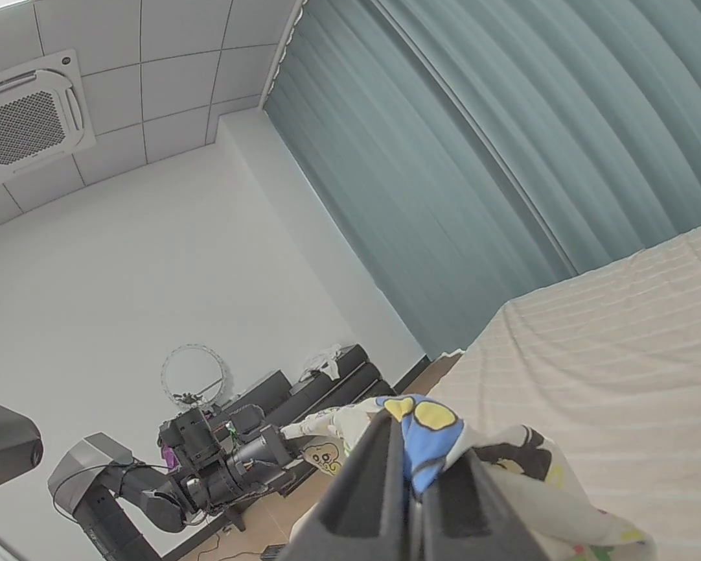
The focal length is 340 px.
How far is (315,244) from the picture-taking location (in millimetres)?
2903

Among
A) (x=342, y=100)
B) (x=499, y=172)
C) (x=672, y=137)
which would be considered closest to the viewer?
(x=672, y=137)

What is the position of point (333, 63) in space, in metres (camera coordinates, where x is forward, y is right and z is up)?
(2.096, -0.164, 1.528)

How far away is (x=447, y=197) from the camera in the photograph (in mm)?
1949

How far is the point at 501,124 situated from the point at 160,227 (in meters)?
2.73

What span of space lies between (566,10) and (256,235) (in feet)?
9.13

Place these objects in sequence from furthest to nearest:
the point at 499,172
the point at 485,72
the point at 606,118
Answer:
the point at 499,172 → the point at 485,72 → the point at 606,118

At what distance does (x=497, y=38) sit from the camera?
1233 mm

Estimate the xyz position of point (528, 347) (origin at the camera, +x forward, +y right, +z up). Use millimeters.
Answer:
(1098, 628, -255)

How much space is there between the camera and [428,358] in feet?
9.69

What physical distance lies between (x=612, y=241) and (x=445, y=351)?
1674mm

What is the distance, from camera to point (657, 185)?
40.60 inches

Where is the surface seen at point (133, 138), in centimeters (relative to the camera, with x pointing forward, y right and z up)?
(238.5, -182.4, 108.7)

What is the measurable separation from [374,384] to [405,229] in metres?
1.29

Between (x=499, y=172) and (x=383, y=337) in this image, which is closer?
(x=499, y=172)

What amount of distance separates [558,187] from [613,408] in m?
1.20

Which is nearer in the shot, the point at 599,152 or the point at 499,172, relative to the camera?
the point at 599,152

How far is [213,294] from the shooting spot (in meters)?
2.75

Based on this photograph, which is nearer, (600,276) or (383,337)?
(600,276)

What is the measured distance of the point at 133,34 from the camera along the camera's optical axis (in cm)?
154.8

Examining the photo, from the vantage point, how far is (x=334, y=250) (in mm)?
2945

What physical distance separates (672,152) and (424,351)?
95.09 inches

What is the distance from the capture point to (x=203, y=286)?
8.979 ft
